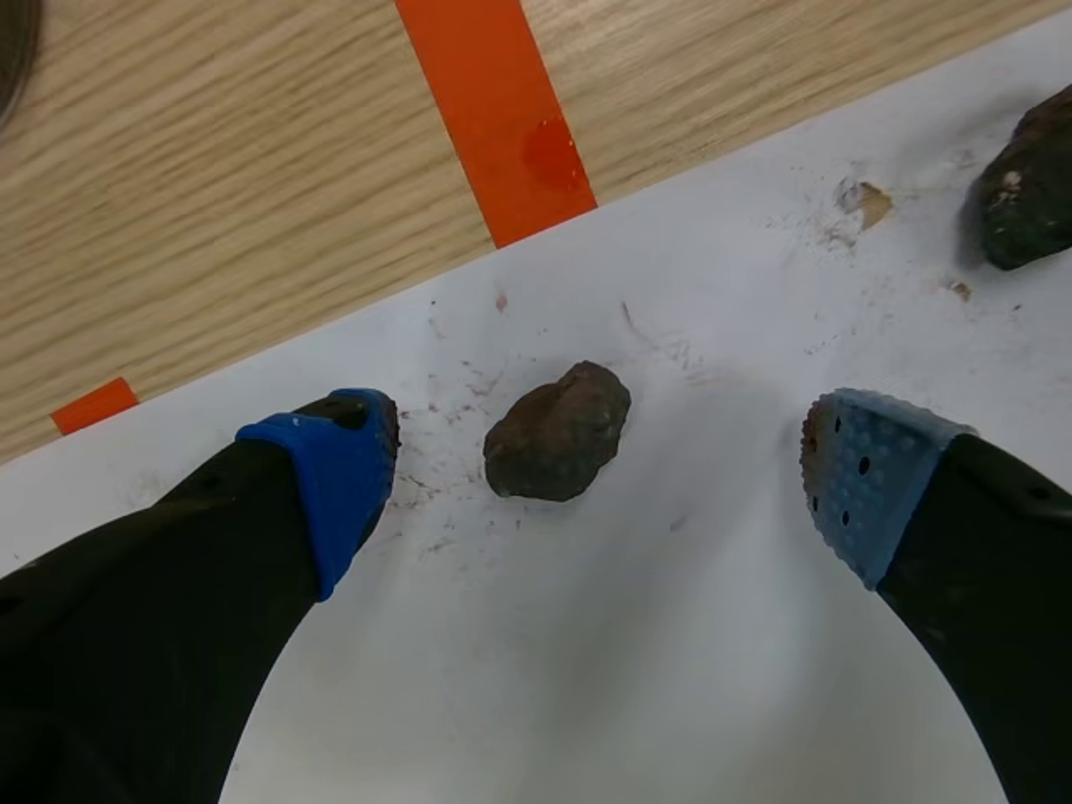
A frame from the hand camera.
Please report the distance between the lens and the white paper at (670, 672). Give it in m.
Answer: 0.142 m from the camera.
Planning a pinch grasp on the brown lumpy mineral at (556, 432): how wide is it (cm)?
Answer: Around 1.9 cm across.
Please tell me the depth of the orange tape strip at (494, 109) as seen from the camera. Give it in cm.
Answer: Somewhere near 11.7 cm.
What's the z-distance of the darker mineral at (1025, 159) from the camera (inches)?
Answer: The camera is 4.0 in from the darker mineral at (1025, 159).
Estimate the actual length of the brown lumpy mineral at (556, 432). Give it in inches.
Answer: Estimated 1.2 in.
